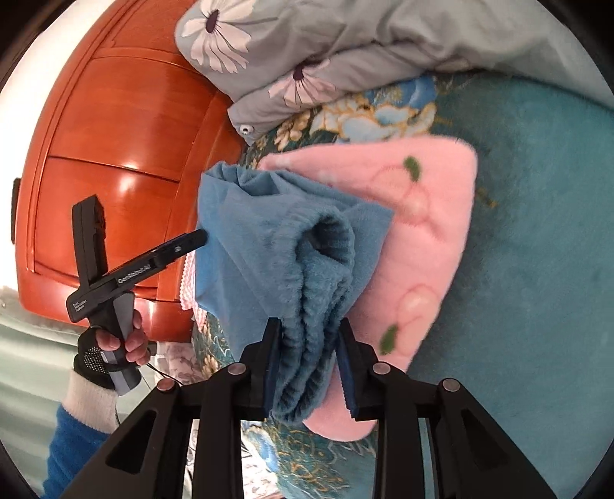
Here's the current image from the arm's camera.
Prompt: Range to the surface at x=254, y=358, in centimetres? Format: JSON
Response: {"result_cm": 8.5}

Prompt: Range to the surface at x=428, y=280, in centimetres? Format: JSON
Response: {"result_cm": 10.7}

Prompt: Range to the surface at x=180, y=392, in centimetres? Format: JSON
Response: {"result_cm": 6.5}

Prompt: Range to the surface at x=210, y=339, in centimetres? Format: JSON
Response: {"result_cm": 39.0}

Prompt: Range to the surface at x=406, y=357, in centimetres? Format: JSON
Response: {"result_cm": 11.1}

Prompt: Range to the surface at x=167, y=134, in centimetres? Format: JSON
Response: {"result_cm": 33.4}

